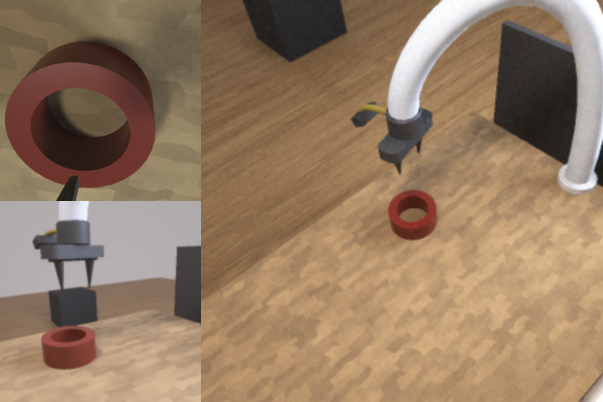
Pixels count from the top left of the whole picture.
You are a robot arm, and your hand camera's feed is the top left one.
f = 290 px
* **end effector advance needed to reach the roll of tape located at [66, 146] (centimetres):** 11
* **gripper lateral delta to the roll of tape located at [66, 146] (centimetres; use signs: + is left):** 7
